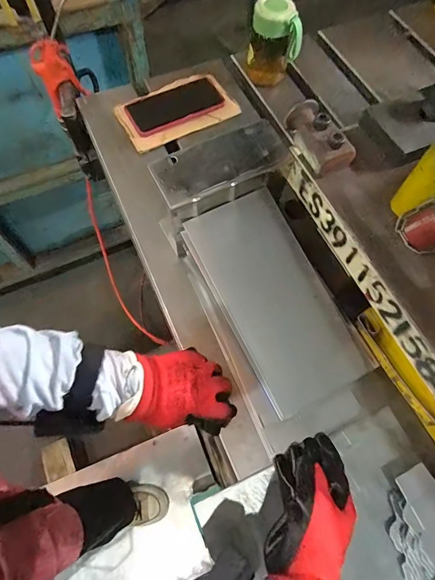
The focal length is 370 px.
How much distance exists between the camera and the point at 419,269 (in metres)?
0.388

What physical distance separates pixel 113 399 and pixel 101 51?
844mm

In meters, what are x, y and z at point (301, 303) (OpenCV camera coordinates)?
(0.116, 0.019, 0.502)

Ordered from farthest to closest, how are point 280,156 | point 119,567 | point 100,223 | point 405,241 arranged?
1. point 100,223
2. point 119,567
3. point 280,156
4. point 405,241

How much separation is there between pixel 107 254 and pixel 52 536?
1138 mm

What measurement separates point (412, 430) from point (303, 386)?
5.31 inches

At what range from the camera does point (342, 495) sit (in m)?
0.349

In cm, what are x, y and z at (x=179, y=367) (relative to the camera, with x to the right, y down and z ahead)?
(-4.1, 8.5, 40.3)

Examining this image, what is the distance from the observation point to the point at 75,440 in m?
1.163

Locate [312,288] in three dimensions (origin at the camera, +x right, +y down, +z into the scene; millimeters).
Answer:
(129, -2, 498)

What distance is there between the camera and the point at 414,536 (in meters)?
0.377

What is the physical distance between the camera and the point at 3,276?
1425mm

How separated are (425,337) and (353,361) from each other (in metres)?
0.123

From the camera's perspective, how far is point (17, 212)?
4.309ft

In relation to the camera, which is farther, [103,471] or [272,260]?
[103,471]

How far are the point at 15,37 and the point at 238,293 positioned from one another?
2.245ft

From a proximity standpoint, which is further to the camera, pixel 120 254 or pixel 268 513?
pixel 120 254

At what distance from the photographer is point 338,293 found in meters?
0.515

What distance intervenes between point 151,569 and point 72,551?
0.540 meters

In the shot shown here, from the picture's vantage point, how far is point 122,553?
3.524ft

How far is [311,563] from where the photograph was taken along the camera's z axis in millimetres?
294

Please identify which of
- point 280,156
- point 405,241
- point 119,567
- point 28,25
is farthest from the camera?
point 119,567

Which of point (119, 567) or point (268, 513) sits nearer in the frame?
point (268, 513)
